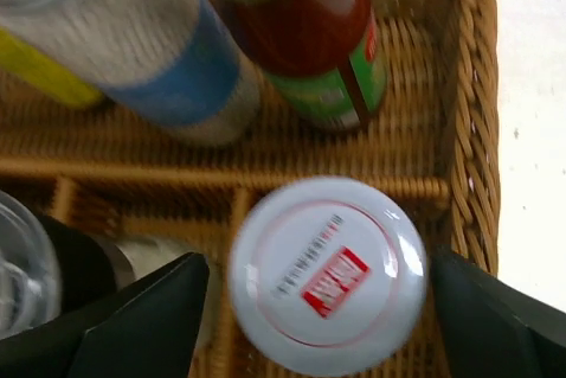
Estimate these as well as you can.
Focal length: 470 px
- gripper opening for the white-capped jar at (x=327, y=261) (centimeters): 6
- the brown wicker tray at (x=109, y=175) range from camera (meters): 0.20
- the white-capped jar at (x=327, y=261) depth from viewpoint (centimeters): 14
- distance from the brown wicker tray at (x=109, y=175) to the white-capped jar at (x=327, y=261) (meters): 0.12
